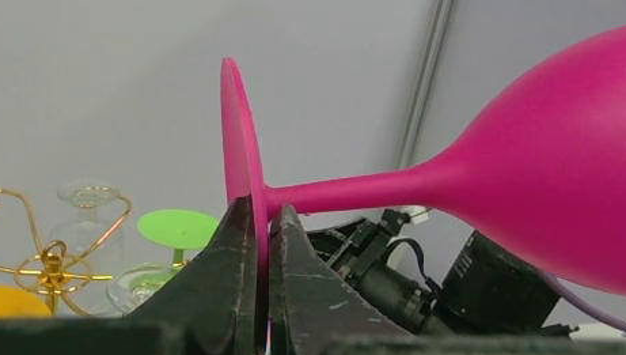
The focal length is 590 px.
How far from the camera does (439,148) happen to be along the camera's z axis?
115.3 centimetres

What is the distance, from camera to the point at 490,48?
1.044 meters

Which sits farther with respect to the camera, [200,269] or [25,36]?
[25,36]

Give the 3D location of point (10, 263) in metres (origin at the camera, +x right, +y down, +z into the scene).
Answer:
(-0.424, 0.120, 0.793)

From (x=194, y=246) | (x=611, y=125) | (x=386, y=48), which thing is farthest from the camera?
(x=386, y=48)

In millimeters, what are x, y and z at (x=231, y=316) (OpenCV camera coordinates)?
(-11, 19, 80)

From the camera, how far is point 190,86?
85.6cm

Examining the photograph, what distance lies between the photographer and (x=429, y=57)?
44.23 inches

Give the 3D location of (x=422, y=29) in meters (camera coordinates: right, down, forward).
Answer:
(0.206, -0.280, 1.114)

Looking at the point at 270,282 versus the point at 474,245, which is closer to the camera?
the point at 270,282

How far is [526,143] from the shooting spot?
0.143 m

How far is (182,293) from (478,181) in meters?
0.085

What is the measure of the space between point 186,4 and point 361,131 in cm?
45.0

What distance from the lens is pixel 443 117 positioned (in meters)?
1.139

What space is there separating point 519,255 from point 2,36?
2.276 ft

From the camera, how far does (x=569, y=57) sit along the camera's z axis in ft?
0.494

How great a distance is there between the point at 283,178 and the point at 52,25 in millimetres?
482

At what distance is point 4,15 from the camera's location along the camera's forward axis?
25.96 inches

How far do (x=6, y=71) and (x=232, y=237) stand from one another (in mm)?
692

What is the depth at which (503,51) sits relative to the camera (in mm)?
1026

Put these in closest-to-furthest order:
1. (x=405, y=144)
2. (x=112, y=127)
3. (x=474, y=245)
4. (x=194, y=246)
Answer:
1. (x=474, y=245)
2. (x=194, y=246)
3. (x=112, y=127)
4. (x=405, y=144)

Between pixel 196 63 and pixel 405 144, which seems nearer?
pixel 196 63

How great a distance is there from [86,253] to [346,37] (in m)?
0.664
